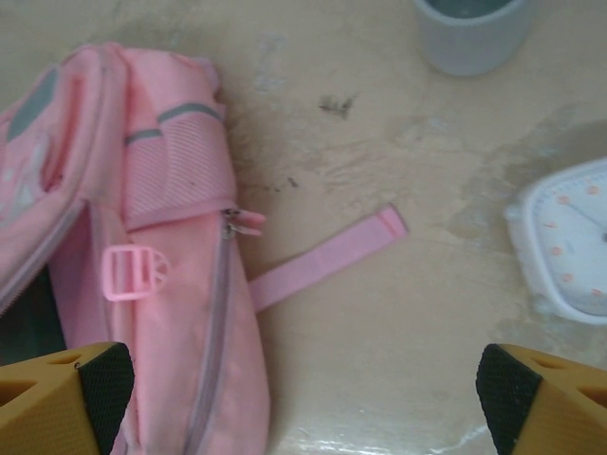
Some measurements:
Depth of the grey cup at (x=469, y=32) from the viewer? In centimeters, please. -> From where the picture was taken, the grey cup at (x=469, y=32) is about 21.8 centimeters away.
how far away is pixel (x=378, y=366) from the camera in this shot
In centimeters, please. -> The depth of pixel (x=378, y=366) is 29.0 centimeters.
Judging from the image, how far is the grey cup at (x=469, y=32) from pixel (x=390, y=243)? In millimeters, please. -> The distance separating the grey cup at (x=469, y=32) and pixel (x=390, y=243) is roughly 151 millimeters.
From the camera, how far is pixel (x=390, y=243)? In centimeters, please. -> Pixel (x=390, y=243) appears at a camera distance of 29.2 centimeters.
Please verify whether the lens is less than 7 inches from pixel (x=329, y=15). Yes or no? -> No.
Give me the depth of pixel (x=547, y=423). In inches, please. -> Pixel (x=547, y=423) appears at a camera distance of 2.7 inches.
